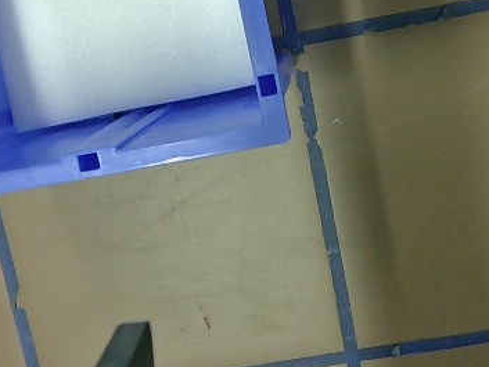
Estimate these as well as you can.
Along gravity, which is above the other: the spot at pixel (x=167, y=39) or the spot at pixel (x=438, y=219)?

The one that's higher is the spot at pixel (x=167, y=39).

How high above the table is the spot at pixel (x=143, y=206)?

Measured up from the table, the spot at pixel (x=143, y=206) is at 0 inches.

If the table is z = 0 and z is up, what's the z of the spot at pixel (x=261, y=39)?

The spot at pixel (x=261, y=39) is 5 inches above the table.

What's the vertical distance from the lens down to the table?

The camera is 18 inches above the table.

